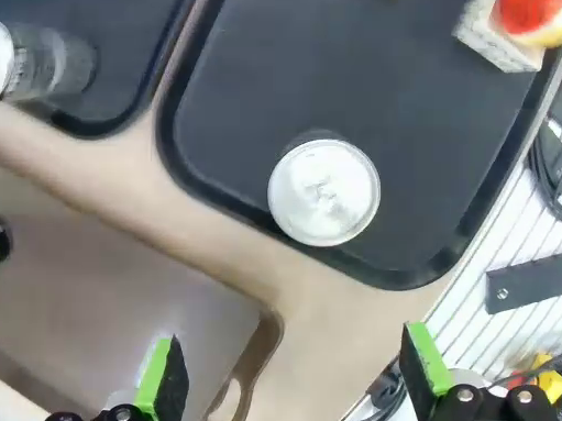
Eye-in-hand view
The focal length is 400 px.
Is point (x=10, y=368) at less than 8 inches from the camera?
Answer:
no
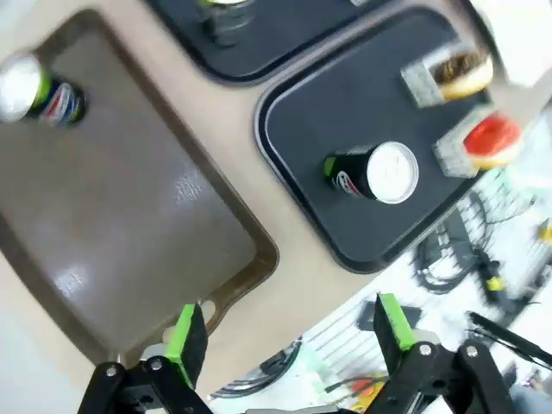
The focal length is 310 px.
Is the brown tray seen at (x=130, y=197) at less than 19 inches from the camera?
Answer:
yes
